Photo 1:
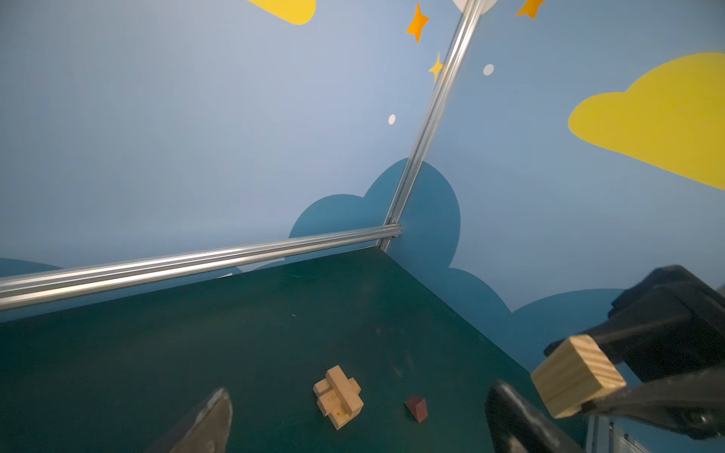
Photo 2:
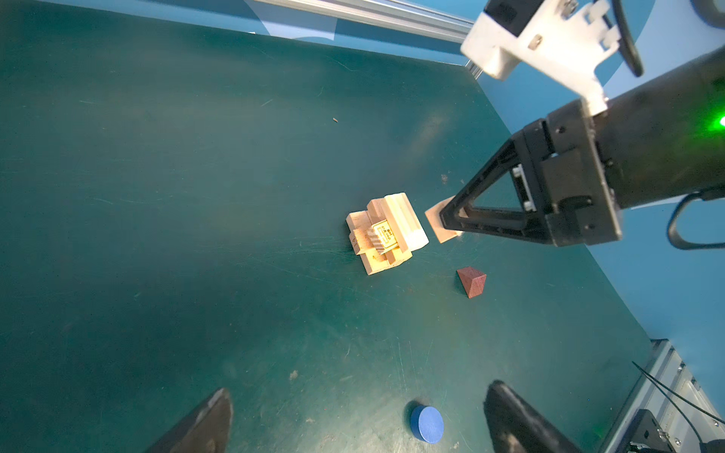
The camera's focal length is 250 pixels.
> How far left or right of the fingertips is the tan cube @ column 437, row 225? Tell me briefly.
I'd say 7.1 centimetres to the right.
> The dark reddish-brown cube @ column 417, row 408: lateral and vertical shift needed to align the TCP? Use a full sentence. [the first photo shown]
Move 11.4 centimetres to the right and 35.8 centimetres down to align with the dark reddish-brown cube @ column 417, row 408.
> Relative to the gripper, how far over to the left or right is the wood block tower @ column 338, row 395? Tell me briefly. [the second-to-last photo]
Just about 2.6 centimetres to the left.
